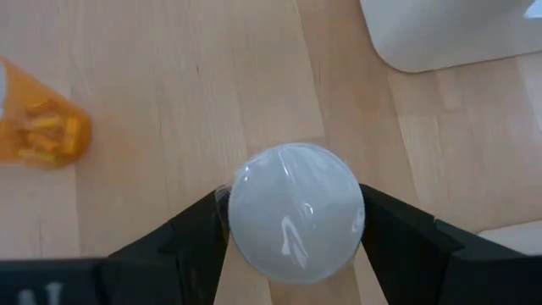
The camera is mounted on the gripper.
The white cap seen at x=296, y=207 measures 0.045 metres across.
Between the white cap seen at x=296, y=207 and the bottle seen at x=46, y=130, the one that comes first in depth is the white cap.
